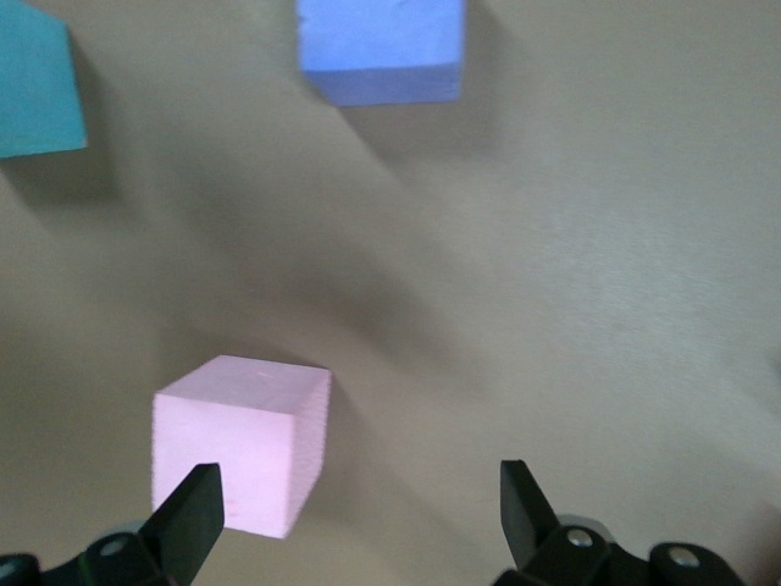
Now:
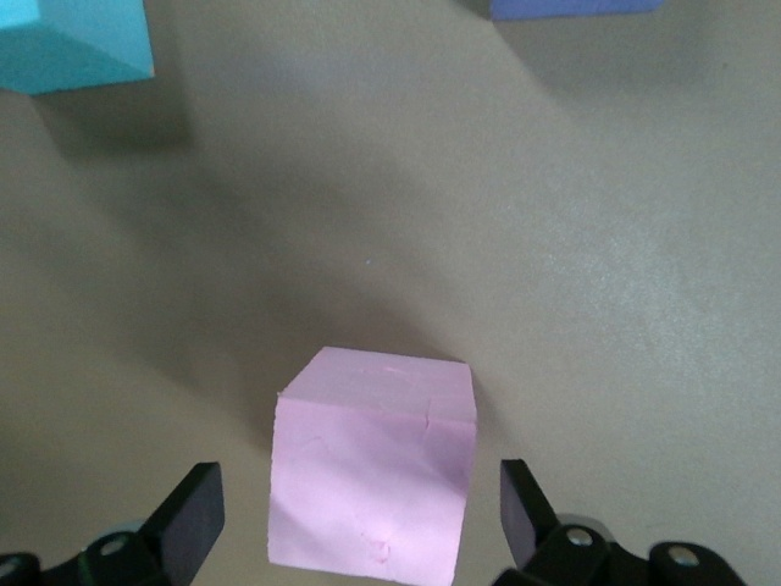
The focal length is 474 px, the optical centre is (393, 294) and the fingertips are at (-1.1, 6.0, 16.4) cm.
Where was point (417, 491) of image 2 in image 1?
[257, 462]
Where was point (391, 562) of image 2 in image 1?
[240, 515]
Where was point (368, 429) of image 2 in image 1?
[220, 417]
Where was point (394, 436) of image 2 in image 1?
[238, 422]
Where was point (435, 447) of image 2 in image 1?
[266, 431]
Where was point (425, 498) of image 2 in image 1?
[262, 468]
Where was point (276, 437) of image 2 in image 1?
[156, 424]
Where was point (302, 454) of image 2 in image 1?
[175, 436]
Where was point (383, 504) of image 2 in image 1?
[234, 473]
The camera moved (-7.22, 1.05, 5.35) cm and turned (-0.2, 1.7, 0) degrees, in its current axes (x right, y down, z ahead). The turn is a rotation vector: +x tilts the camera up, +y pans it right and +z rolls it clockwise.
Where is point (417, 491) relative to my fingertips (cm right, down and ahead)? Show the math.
Same point in image 1: (257, 462)
Lens distortion: small
Without the rotation = (257, 462) rotated by (0.2, -1.7, 0) degrees = (242, 462)
Shift in x = 242 − 417 = -175 px
Pixels from centre = 242 − 393 = -151 px
Depth = (focal length × move right − pixels from centre × move ahead) / shift = (474 × (-7.22) − (-151) × 5.35) / (-175) = (-3422.28 − (-807.85)) / (-175) = -2614.43 / (-175) = 14.9 cm
Right of the camera = (x − centre x) × depth / focal length = (417 − 393) × 14.9 / 474 = 0.8 cm
Down from the camera = (y − centre y) × depth / focal length = (491 − 294) × 14.9 / 474 = 6.2 cm
Offset = (right, down, depth) − fingertips = (0.8, 6.2, 14.9) − (-1.1, 6.0, 16.4) = (1.9, 0.2, -1.5) cm
Between the fingers? yes
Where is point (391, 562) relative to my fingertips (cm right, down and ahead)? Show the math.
Same point in image 1: (240, 515)
Lens distortion: small
Without the rotation = (240, 515) rotated by (0.2, -1.7, 0) degrees = (225, 515)
Shift in x = 225 − 391 = -166 px
Pixels from centre = 225 − 393 = -168 px
Depth = (focal length × move right − pixels from centre × move ahead) / shift = (474 × (-7.22) − (-168) × 5.35) / (-166) = (-3422.28 − (-898.8)) / (-166) = -2523.48 / (-166) = 15.2 cm
Right of the camera = (x − centre x) × depth / focal length = (391 − 393) × 15.2 / 474 = -0.1 cm
Down from the camera = (y − centre y) × depth / focal length = (562 − 294) × 15.2 / 474 = 8.6 cm
Offset = (right, down, depth) − fingertips = (-0.1, 8.6, 15.2) − (-1.1, 6.0, 16.4) = (1.0, 2.6, -1.2) cm
Between the fingers? no
